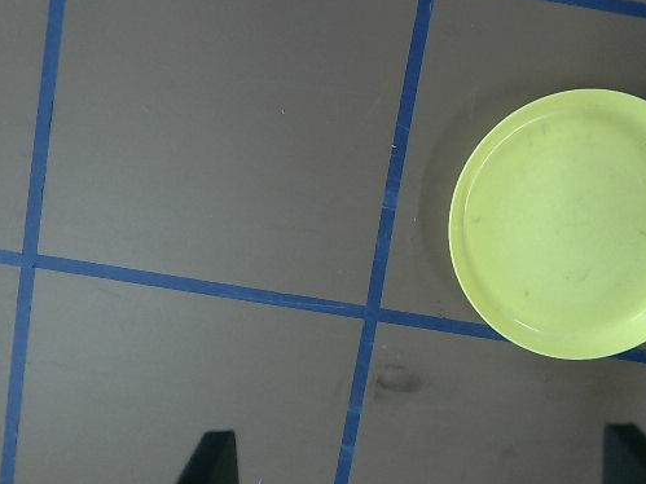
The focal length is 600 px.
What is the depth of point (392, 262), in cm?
41.9
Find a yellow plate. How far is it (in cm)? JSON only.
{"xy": [583, 224], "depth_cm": 41.4}
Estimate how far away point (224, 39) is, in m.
0.40
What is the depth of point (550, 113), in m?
0.40
